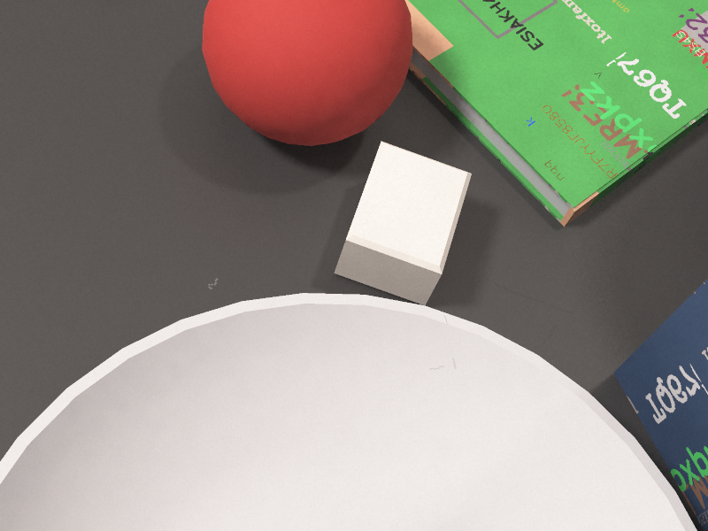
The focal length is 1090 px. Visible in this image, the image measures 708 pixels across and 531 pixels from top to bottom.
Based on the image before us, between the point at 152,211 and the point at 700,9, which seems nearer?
the point at 152,211

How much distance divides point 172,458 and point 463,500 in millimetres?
77

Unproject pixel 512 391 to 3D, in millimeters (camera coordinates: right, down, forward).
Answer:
(42, 33, 284)

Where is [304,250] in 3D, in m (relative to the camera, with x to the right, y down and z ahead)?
(-0.015, -0.005, 0.323)

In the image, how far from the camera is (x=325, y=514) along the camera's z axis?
0.282 m

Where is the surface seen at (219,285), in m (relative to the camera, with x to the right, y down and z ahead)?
(-0.039, 0.006, 0.312)

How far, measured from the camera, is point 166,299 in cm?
30.7

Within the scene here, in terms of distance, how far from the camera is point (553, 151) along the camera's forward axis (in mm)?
344

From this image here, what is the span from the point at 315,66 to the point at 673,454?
14.7 centimetres

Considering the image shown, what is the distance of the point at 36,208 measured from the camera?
31.3 centimetres

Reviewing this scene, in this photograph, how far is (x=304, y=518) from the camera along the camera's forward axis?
0.280 m

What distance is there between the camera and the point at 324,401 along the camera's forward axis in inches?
11.26

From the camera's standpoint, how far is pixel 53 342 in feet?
0.967

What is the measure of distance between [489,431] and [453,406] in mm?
12

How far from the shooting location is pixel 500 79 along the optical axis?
0.355m

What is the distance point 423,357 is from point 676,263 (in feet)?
0.348

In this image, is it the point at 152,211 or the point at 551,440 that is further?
the point at 152,211

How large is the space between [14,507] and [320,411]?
81 mm

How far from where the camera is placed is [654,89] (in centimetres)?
36.5

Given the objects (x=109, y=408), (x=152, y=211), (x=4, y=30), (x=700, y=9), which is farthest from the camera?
(x=700, y=9)

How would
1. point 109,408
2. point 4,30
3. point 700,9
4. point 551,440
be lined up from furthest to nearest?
point 700,9, point 4,30, point 551,440, point 109,408

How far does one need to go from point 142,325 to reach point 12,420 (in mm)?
43
